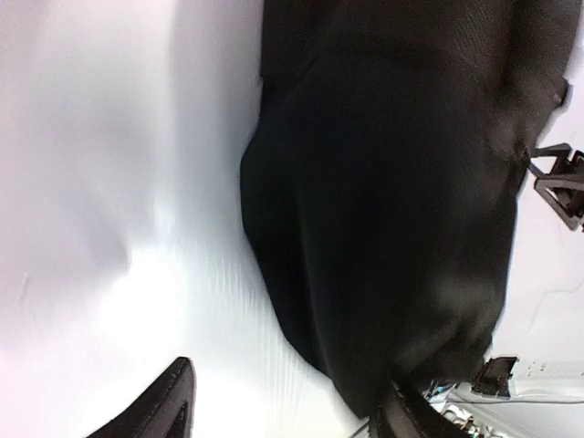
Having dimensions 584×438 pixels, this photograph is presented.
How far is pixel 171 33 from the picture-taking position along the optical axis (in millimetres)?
104

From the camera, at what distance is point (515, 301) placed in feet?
1.931

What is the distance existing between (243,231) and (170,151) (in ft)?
0.177

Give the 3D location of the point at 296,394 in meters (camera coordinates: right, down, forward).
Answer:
(0.010, 0.149, 0.226)

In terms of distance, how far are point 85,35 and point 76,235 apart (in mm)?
77

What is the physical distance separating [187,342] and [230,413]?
0.082 meters

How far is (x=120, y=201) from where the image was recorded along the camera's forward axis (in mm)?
111

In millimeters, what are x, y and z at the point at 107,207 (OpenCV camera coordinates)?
(-69, -2, 109)

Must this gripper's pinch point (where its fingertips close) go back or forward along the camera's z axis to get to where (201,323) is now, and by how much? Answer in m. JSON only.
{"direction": "forward", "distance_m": 0.057}

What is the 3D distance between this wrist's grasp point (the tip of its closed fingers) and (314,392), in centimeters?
18.4

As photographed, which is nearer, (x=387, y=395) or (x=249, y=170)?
(x=387, y=395)

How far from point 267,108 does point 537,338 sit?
0.823 meters

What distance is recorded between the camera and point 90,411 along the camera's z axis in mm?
119

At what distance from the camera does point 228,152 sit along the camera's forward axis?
0.136m

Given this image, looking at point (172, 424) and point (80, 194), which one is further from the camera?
point (80, 194)

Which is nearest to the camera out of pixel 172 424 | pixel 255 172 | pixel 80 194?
pixel 172 424

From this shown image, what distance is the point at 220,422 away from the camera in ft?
0.594

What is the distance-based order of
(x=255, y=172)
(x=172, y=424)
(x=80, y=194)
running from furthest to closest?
(x=255, y=172) → (x=80, y=194) → (x=172, y=424)

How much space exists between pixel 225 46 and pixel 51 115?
0.077 meters

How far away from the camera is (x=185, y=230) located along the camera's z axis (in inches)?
5.23

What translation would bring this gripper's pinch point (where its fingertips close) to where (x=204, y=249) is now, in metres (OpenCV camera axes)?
(-0.037, -0.035, 0.048)

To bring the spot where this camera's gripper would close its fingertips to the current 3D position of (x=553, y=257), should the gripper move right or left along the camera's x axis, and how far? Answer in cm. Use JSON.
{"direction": "right", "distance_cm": 59.9}

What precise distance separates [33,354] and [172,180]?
0.342 feet

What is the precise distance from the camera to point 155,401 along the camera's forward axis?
6.5 cm

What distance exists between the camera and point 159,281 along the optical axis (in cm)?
13.1

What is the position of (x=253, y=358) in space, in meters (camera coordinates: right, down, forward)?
(-0.020, 0.092, 0.182)

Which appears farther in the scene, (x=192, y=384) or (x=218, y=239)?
(x=218, y=239)
